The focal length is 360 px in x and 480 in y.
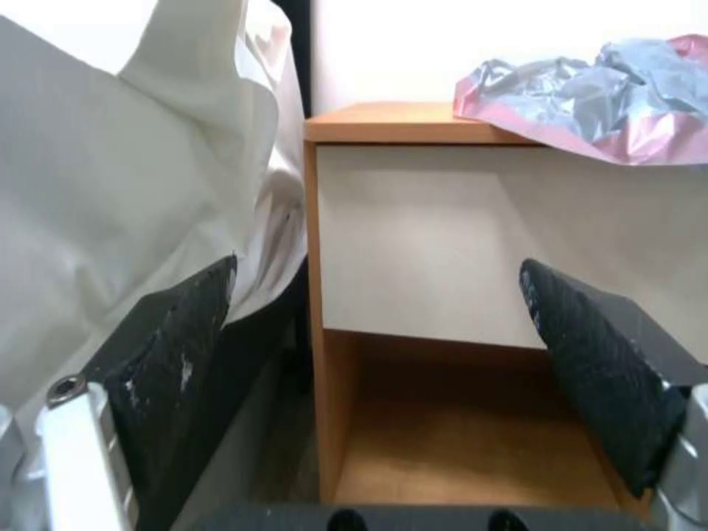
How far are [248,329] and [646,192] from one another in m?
0.39

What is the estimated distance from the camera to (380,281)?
35.0cm

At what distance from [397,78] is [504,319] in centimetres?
40.6

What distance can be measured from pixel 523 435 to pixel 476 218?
383 millimetres

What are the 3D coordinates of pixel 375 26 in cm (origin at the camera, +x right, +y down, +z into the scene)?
(3.5, -30.2, 60.5)

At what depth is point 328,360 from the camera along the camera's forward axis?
0.42 meters

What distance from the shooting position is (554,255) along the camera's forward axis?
0.992 ft

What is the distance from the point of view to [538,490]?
1.625ft

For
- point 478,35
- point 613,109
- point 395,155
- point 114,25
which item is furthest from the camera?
point 478,35

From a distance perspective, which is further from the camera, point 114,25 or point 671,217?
point 671,217

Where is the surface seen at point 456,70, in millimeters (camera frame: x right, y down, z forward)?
(168, -242, 594)

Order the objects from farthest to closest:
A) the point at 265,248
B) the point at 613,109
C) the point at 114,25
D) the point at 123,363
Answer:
the point at 265,248
the point at 613,109
the point at 114,25
the point at 123,363

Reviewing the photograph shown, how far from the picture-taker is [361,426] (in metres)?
0.60

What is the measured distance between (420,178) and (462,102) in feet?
0.19

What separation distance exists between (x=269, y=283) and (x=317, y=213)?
0.377ft

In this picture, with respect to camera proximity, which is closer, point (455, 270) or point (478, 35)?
point (455, 270)

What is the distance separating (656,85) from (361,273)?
25.2 centimetres

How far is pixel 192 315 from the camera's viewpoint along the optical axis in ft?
0.32

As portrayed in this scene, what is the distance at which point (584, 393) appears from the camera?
0.10m

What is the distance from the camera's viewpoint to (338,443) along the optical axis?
0.50 m

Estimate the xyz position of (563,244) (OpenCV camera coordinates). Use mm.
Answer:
(174, -14, 298)

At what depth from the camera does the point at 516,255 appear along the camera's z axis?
0.31 metres

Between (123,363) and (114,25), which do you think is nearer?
(123,363)
